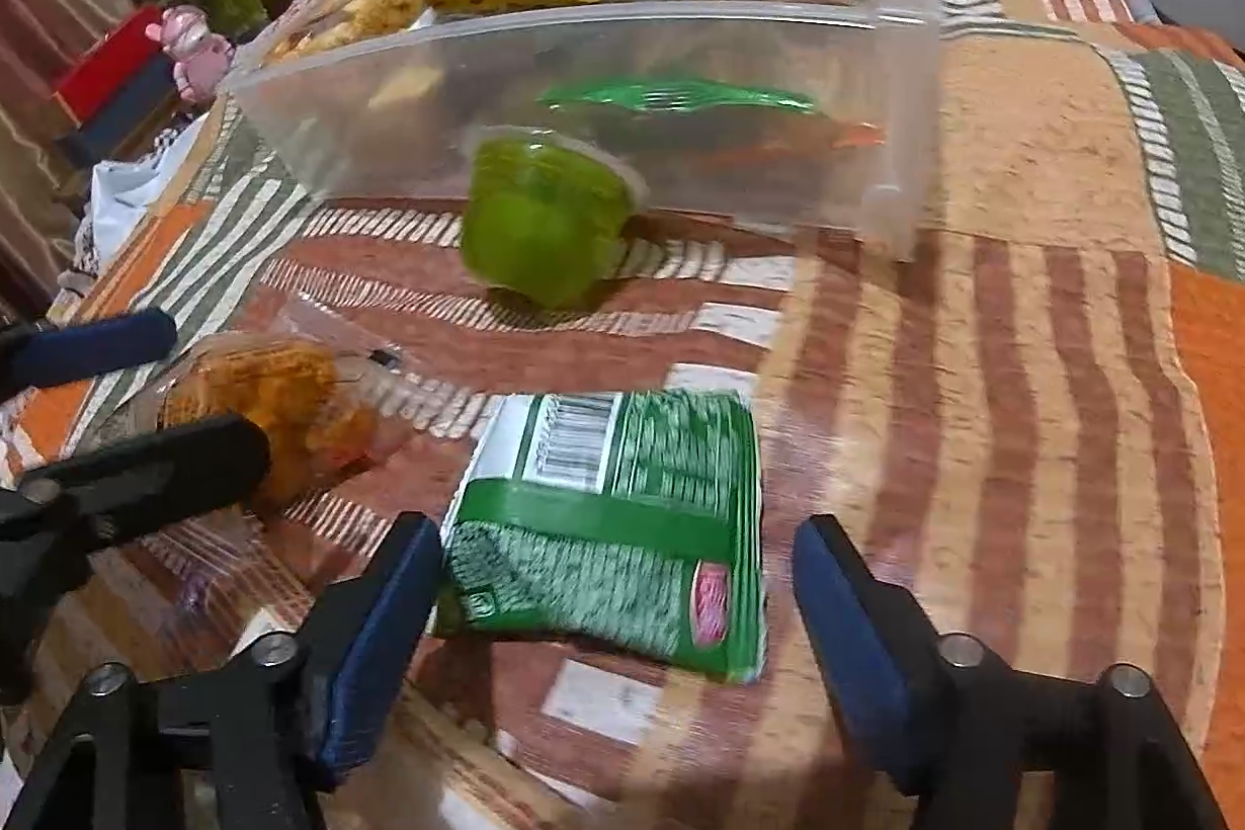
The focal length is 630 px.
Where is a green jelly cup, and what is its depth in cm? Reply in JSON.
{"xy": [547, 228], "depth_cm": 16.6}
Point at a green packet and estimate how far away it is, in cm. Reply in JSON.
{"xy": [623, 511], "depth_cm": 11.3}
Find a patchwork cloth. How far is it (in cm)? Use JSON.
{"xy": [1088, 410], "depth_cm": 11.9}
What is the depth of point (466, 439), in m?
0.15
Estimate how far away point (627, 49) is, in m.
0.14
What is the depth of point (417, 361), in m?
0.17
